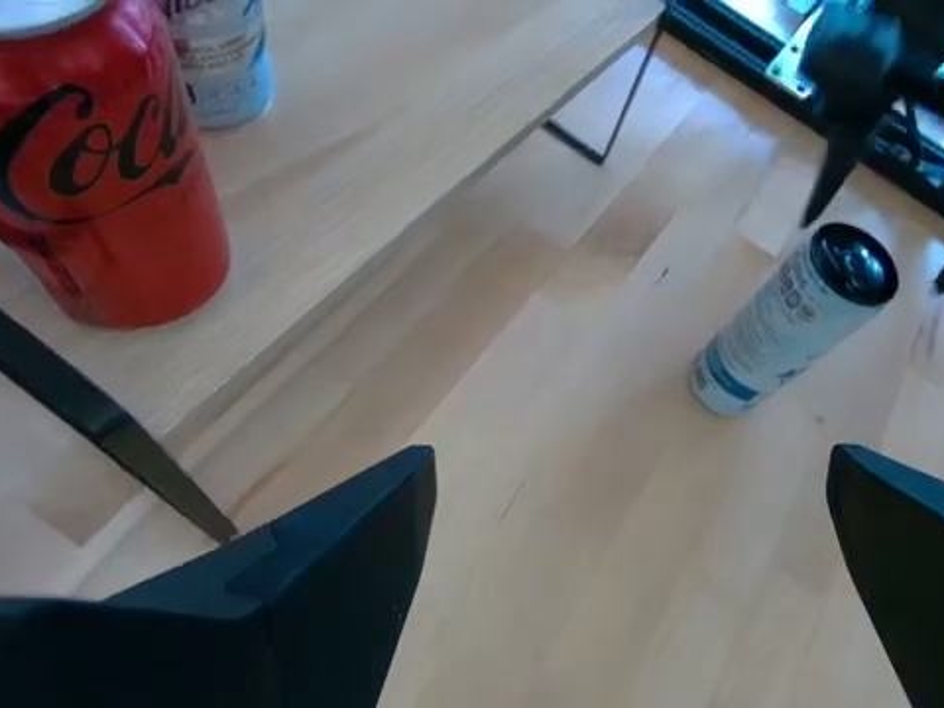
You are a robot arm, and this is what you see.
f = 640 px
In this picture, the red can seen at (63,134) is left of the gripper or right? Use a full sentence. With respect to the fingers, the red can seen at (63,134) is located on the left.
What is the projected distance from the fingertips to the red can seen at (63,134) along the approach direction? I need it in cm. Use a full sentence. Measured along the approach axis, the fingertips are short of the red can seen at (63,134) by 6.8 cm.
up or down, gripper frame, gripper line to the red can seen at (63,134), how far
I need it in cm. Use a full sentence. The up/down move of the end effector in its own frame that lines it up with the red can seen at (63,134) is 5.5 cm up.
